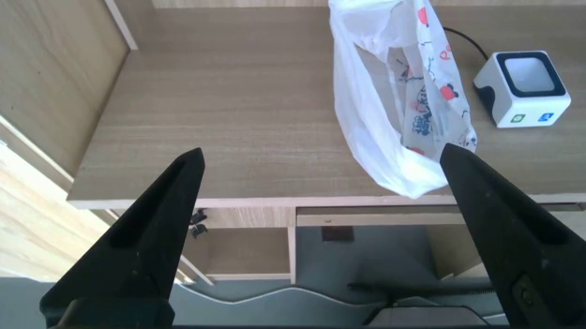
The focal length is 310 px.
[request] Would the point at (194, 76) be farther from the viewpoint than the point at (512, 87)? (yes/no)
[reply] yes
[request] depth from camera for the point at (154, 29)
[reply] 64.4 centimeters
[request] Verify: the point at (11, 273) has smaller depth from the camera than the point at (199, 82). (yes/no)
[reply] no
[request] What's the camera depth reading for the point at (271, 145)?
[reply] 47.7 centimeters
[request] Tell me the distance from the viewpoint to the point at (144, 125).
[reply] 50.0 centimeters
